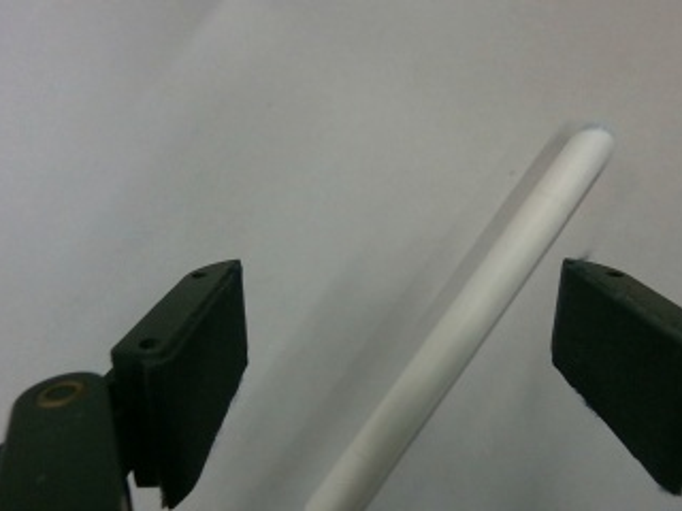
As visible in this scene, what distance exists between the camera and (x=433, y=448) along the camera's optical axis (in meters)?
0.133

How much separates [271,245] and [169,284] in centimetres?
3.4

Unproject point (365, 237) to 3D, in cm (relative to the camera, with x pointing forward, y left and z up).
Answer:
(14.6, -0.8, 0.6)

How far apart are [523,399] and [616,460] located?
31 millimetres

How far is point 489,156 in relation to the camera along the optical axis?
0.148 meters

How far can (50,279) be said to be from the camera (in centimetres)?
15.1

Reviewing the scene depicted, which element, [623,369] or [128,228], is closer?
[623,369]

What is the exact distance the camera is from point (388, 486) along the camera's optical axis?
0.434 ft

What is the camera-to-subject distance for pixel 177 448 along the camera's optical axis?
0.069 metres

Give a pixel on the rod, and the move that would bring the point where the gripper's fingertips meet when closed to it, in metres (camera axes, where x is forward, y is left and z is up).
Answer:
(486, 309), offset (0.026, -0.030, -0.009)

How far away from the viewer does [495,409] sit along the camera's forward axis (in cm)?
13.4

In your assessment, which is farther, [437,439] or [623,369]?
[437,439]

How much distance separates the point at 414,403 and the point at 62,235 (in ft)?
0.407

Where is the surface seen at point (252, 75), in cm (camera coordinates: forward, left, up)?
(15.9, 3.0, 6.2)

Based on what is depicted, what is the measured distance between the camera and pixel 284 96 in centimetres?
15.7

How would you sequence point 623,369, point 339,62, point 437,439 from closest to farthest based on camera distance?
point 623,369 < point 437,439 < point 339,62

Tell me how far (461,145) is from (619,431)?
0.321 feet

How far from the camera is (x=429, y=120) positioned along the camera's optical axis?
152mm
